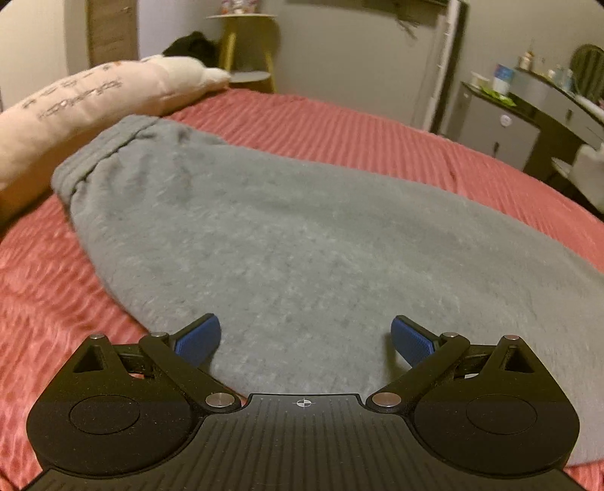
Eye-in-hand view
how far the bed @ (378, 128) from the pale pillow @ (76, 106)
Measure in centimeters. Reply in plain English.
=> ~45.5 cm
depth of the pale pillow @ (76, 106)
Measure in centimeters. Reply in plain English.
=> It's about 24.9 cm away.
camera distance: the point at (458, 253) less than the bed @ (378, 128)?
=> Yes.
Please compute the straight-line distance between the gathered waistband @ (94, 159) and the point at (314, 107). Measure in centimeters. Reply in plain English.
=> Approximately 37.7 cm.
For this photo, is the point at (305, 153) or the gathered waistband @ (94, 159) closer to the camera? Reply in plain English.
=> The gathered waistband @ (94, 159), it seems.
